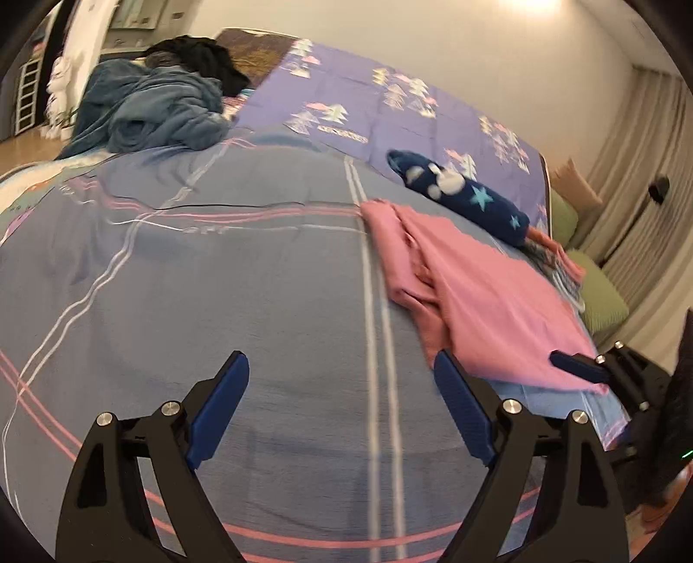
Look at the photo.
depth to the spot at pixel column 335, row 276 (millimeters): 227
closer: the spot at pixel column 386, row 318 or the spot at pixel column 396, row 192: spot at pixel column 386, row 318
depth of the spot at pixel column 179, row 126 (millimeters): 503
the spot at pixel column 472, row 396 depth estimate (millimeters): 78
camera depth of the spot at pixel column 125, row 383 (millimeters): 130
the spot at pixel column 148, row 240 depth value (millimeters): 261
